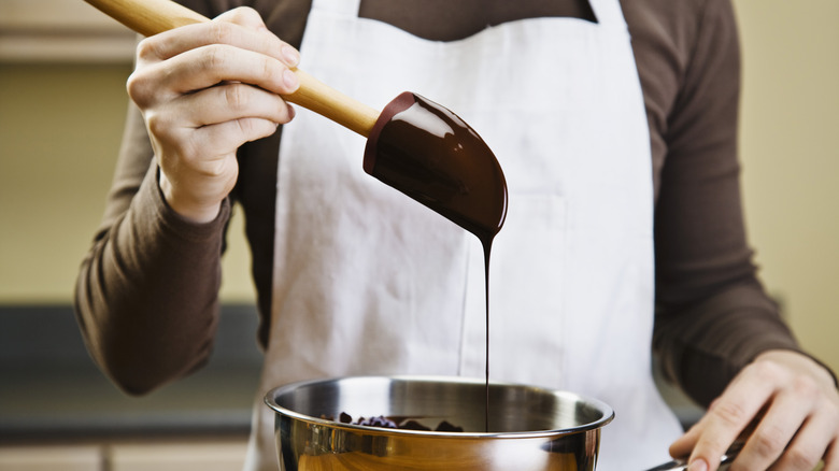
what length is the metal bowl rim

20.0 cm

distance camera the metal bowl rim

65.0 cm

